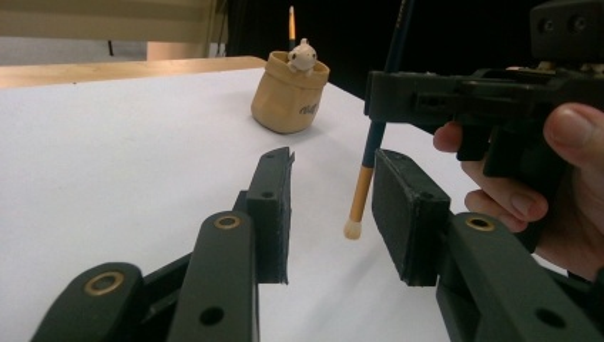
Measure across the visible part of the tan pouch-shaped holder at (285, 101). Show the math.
Actual size ≈ 7.0 cm
Edge pixels: (276, 131), (296, 72)
Size in pixels = sqrt((296 - 276)^2 + (131 - 72)^2) = 62 px
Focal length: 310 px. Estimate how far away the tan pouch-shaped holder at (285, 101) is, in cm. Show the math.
Depth = focal length * actual size / size in pixels = 310 * 7.0 / 62 = 35.0 cm
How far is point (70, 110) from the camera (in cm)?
28.6
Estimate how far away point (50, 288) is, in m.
0.156
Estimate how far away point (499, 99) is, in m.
0.143
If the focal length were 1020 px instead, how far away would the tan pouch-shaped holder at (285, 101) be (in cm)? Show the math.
Depth = focal length * actual size / size in pixels = 1020 * 7.0 / 62 = 115.2 cm
